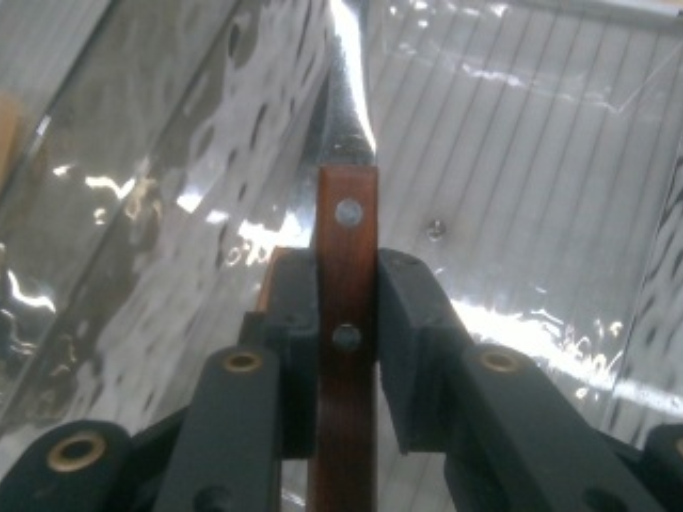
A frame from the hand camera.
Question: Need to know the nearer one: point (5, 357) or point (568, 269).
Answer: Point (5, 357)

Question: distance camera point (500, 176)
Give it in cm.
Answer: Roughly 19.3 centimeters

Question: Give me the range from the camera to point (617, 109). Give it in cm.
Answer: Roughly 19.8 centimeters

